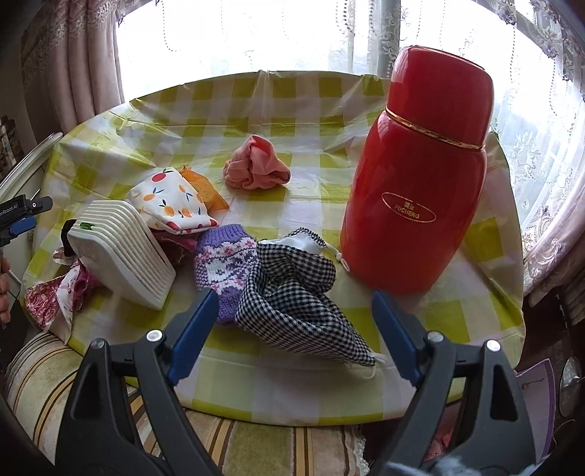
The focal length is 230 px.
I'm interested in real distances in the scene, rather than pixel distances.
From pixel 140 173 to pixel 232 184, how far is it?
0.849 feet

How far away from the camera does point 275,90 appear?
471 millimetres

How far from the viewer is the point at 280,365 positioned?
17.3cm

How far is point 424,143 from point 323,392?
212 millimetres

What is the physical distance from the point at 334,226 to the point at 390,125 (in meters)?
0.168

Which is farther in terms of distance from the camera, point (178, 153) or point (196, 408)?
point (178, 153)

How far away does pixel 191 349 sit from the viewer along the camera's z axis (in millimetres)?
76

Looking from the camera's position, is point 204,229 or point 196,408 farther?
point 204,229

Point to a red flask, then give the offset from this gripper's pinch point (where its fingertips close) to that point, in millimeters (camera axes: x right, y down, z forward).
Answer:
(421, 176), offset (88, -73, 11)

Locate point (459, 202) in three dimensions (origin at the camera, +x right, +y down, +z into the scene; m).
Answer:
(0.127, -0.019, 0.140)

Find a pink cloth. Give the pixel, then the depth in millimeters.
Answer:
(255, 168), 319 millimeters

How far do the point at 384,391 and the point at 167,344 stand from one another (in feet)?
0.598

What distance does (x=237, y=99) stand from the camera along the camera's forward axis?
47.7cm

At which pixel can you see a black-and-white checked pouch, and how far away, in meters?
[292, 293], 0.154 meters

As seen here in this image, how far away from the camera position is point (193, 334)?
3.18 inches

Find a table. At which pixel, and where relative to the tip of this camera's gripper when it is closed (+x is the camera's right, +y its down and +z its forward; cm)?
(431,322), offset (14.3, 6.4, 6.3)

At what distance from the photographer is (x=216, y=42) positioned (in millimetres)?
427

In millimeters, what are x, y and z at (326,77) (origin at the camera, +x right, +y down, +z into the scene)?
(75, -365, 459)

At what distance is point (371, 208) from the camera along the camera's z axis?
18.1 cm

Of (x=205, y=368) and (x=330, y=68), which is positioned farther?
(x=330, y=68)

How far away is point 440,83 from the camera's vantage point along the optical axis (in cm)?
10.6
